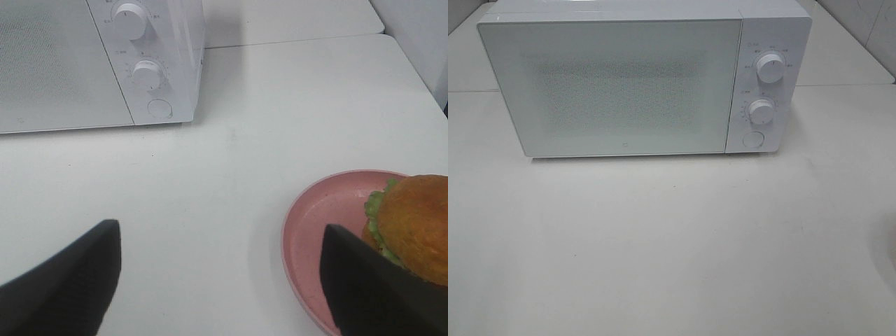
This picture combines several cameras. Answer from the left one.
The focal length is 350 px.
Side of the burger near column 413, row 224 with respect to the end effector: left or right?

right

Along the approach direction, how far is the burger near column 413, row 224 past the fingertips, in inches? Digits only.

5.5

